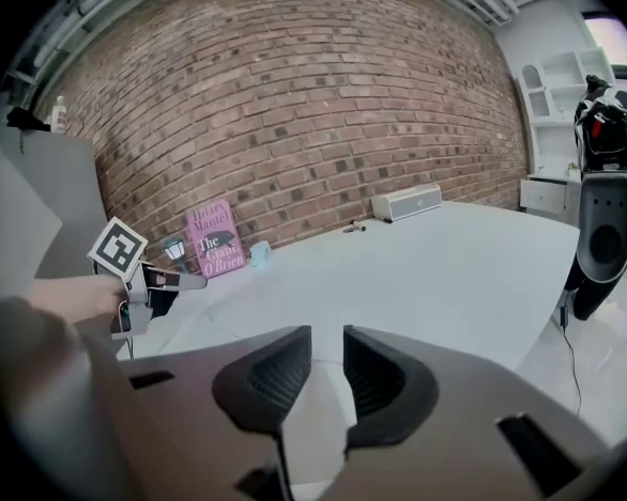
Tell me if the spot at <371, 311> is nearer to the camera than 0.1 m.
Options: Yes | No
No
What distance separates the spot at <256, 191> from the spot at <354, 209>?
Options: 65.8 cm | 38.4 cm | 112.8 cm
38.4 cm
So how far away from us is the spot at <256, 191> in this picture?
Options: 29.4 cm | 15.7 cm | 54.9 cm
54.9 cm
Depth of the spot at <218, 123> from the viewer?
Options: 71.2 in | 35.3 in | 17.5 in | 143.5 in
17.5 in
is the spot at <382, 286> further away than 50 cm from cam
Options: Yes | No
No
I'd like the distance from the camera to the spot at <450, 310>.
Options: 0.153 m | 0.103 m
0.153 m
